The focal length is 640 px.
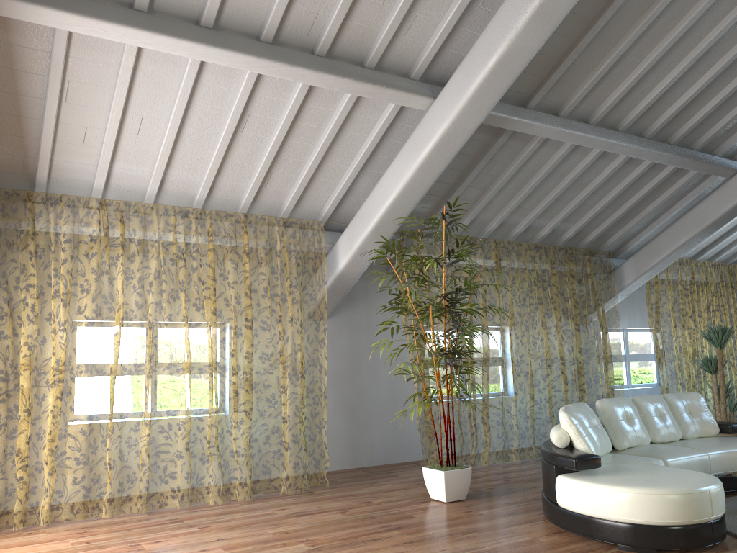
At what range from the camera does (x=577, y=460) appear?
4139mm

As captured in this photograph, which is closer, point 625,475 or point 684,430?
point 625,475

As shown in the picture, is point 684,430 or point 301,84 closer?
point 301,84

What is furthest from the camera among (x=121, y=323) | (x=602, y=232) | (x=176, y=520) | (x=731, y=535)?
(x=121, y=323)

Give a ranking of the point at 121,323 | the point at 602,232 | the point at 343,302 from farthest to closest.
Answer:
the point at 121,323 → the point at 602,232 → the point at 343,302

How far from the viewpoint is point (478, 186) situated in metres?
6.78

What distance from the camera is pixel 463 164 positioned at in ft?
21.0

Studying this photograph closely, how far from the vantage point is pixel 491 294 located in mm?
11903

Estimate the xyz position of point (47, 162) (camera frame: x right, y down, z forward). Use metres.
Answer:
(-2.48, -0.88, 4.93)

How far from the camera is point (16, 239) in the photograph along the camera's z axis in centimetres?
1214

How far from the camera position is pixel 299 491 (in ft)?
33.6

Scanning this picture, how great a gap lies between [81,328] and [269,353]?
3.75 metres

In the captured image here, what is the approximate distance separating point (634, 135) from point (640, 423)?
9.72 feet

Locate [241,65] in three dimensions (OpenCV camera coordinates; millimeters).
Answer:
(-875, -1454, 4395)

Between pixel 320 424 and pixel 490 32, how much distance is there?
798 cm

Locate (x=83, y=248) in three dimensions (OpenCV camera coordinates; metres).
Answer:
(-5.60, -0.56, 12.53)

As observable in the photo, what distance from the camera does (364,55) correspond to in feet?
16.2

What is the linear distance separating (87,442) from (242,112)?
8.62m

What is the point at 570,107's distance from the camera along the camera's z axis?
5.97 metres

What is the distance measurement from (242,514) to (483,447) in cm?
647

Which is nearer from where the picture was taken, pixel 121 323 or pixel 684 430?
pixel 684 430

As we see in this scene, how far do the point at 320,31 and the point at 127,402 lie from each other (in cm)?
927

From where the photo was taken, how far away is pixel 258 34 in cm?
453
